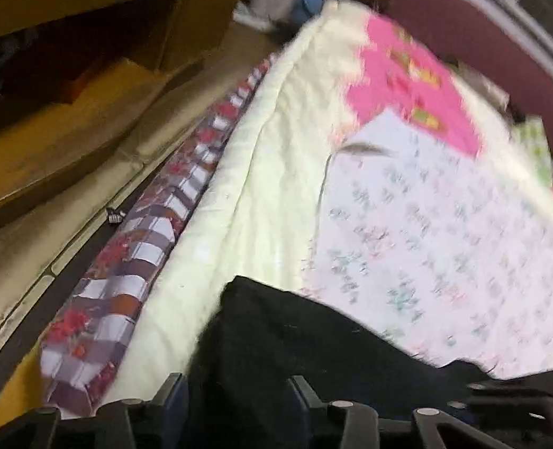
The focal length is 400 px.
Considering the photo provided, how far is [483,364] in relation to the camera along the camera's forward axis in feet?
1.158

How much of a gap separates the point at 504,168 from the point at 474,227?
0.304 meters

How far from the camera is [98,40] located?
0.900 meters

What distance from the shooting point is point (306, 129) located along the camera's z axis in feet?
1.414

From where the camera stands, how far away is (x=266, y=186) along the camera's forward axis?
0.336 metres

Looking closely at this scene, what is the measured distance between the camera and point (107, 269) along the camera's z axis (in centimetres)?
24.3

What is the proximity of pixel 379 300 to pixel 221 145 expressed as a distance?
21.2cm

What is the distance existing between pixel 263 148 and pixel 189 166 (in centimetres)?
7.5

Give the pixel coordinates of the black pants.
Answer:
[313,343]

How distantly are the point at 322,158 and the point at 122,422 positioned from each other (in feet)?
1.165

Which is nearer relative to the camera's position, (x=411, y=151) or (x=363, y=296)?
(x=363, y=296)

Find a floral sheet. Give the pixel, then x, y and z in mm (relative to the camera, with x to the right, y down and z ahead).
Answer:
(445, 221), at (221, -10, 478)

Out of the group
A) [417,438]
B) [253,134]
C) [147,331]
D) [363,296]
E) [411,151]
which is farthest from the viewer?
[411,151]

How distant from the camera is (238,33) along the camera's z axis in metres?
1.663

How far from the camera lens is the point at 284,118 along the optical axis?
0.430 meters

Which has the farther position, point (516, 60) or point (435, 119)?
point (516, 60)

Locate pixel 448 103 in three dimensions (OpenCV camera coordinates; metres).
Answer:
(0.381, -0.278, 0.781)

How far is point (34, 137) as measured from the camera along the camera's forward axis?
2.300ft

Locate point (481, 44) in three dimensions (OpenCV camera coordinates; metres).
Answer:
(1.091, -0.992, 1.713)
